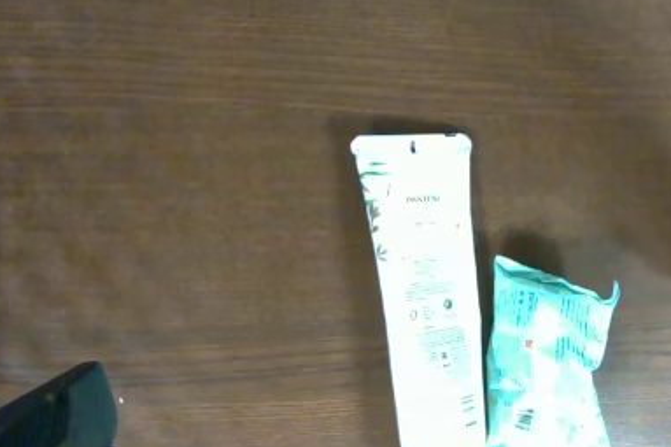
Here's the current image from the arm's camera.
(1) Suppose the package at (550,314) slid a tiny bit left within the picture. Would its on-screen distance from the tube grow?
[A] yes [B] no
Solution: [B]
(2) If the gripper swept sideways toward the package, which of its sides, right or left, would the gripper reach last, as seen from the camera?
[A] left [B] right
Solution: [B]
